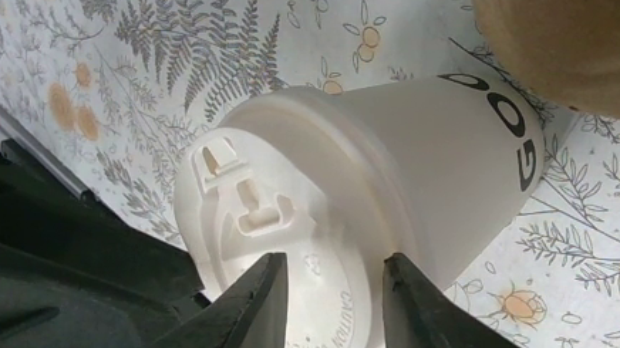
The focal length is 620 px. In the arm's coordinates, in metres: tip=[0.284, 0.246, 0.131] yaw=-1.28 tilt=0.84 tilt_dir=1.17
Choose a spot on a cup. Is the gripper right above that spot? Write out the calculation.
Cup: pixel (350, 178)
Going straight down, the gripper lands at: (442, 195)
Error right in the picture: about -0.002 m
Error up in the picture: about 0.016 m
Picture right, in the arm's axes = (cos(yaw), sin(yaw)) = (cos(-1.28), sin(-1.28)) = (0.287, -0.958)
Picture up, in the arm's axes = (-sin(yaw), cos(yaw)) = (0.958, 0.287)
Move = error right * picture right + error up * picture up = -0.002 * (0.287, -0.958) + 0.016 * (0.958, 0.287) = (0.015, 0.007) m
Goal = tip + move = (0.284, 0.246) + (0.015, 0.007) = (0.299, 0.253) m
Distance to move = sqrt(0.015^2 + 0.007^2) = 0.017 m
Lined up (within 0.02 m)? 0.017 < 0.02, so yes
